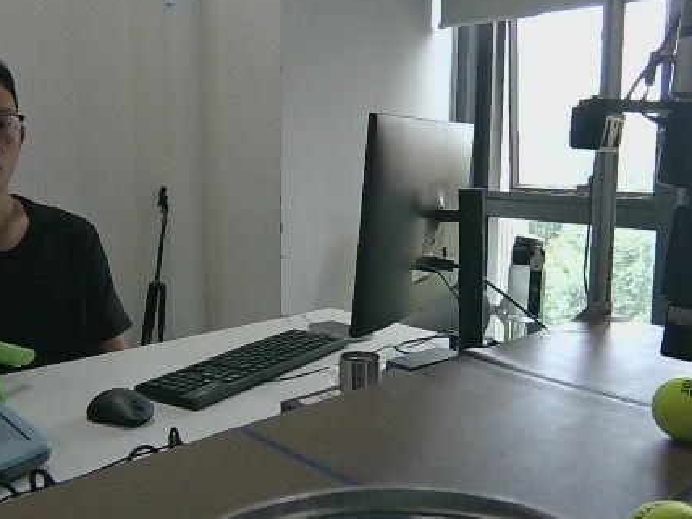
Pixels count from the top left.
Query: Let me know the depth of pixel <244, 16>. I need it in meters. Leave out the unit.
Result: 2.46
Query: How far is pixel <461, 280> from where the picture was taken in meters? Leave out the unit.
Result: 1.26
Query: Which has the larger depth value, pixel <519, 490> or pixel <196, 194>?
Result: pixel <196, 194>
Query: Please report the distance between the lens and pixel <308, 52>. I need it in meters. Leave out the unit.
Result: 2.47
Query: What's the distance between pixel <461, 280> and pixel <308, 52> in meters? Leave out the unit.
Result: 1.44
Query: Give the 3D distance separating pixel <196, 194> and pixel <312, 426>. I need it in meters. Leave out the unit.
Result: 1.98
